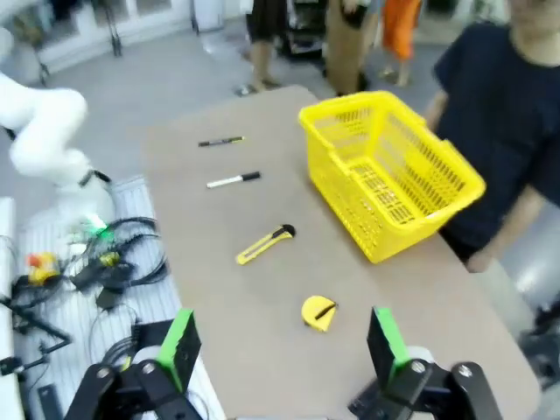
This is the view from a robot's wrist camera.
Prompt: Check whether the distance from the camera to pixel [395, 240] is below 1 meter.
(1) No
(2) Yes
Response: (2)

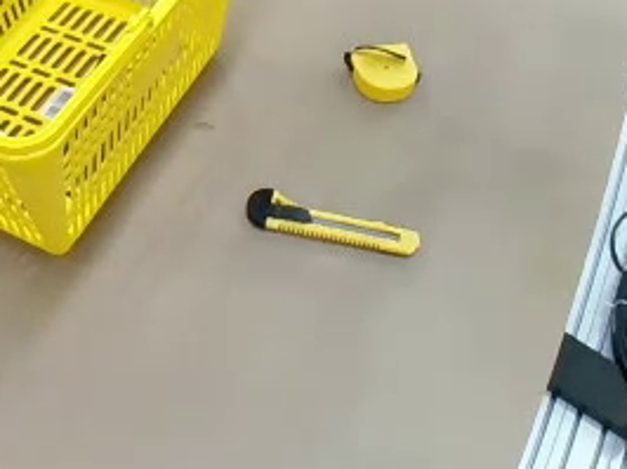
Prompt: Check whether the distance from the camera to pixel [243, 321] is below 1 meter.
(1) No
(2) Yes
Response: (2)

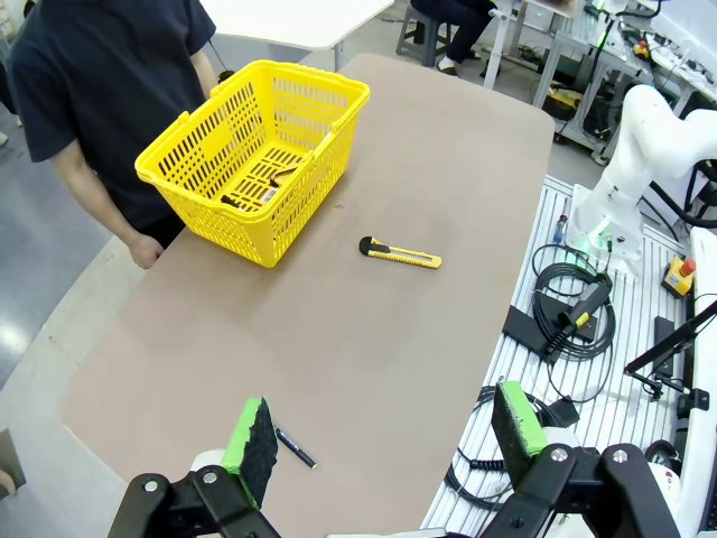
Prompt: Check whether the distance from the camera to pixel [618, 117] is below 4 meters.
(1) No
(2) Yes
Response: (2)

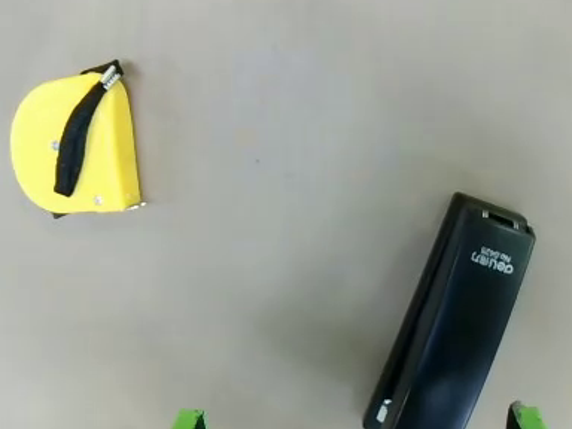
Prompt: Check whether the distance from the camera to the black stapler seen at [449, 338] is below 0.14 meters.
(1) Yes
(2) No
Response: (2)

